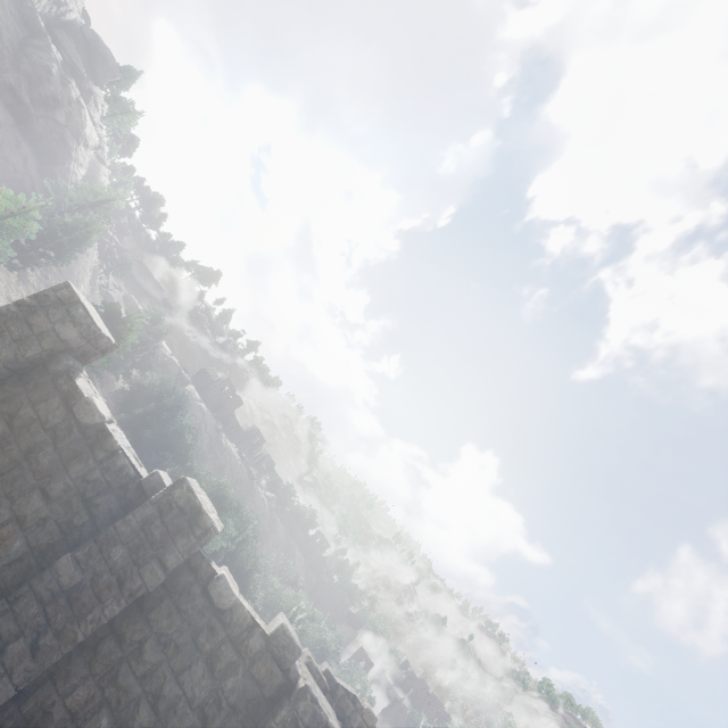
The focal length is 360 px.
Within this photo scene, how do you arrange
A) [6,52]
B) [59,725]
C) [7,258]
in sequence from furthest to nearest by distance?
[6,52] → [7,258] → [59,725]

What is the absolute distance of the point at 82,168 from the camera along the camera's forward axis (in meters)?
51.4

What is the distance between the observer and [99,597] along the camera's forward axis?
608 centimetres

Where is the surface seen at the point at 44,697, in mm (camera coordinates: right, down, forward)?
(-5078, 5313, 5793)

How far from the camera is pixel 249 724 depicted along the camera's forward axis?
6.30 metres

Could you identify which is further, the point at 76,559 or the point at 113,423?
the point at 113,423

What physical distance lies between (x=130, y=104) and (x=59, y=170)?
48.6 meters

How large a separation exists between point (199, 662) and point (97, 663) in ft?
5.30

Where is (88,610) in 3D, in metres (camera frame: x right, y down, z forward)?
(-4.54, 4.05, 5.99)

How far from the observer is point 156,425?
42938mm

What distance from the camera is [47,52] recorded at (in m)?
43.4

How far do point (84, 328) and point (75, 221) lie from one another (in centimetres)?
3419

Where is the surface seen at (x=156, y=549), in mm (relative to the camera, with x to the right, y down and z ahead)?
(-3705, 3319, 6496)

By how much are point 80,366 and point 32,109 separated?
54671 mm

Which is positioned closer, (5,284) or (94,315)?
(94,315)

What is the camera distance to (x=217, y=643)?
657 cm

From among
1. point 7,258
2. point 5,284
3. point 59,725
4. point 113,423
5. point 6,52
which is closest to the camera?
point 59,725

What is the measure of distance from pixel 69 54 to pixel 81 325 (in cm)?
7205

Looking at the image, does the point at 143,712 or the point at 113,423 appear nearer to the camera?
the point at 143,712

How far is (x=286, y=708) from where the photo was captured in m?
6.18

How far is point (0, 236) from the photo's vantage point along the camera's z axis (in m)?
23.0

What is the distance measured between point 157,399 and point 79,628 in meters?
42.9

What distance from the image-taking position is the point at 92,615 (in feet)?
19.6
